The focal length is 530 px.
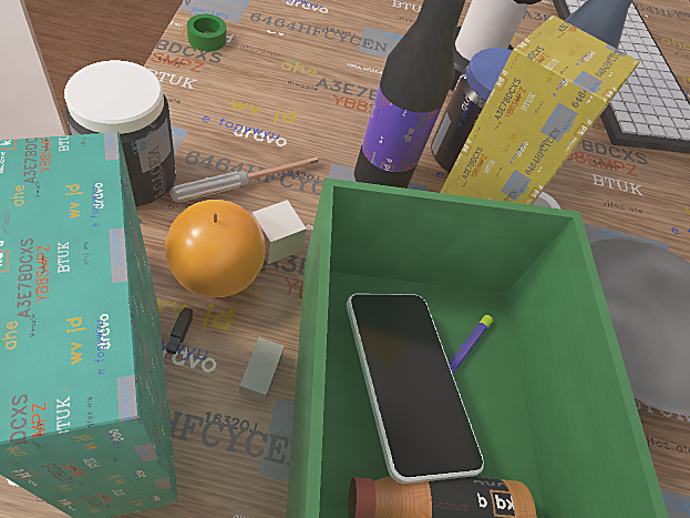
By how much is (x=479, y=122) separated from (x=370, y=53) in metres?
0.313

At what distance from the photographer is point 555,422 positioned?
0.409 metres

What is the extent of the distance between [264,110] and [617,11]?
35.4 centimetres

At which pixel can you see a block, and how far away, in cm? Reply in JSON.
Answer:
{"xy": [261, 369], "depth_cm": 41.3}

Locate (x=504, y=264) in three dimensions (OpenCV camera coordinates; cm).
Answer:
(13.8, 0.5, 47.4)

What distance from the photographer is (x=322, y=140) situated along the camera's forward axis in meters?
0.587

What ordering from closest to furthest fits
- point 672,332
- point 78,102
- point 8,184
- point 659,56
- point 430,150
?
1. point 8,184
2. point 78,102
3. point 672,332
4. point 430,150
5. point 659,56

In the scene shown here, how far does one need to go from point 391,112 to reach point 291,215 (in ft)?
0.414

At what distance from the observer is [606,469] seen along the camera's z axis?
0.347 m

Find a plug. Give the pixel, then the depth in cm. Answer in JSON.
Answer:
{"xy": [179, 329], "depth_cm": 42.2}

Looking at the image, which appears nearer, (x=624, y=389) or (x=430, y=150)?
(x=624, y=389)

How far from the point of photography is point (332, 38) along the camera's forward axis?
27.31 inches

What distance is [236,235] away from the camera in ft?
1.342

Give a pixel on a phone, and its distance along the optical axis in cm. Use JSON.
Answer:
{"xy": [412, 389], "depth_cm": 39.7}

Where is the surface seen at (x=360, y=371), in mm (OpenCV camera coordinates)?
(12, 93, 442)

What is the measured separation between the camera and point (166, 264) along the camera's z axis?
0.465 metres

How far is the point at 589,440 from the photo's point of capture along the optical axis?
36.7cm

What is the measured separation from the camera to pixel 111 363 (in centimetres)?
20.9

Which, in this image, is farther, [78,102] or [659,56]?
[659,56]

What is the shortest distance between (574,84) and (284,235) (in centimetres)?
24.7
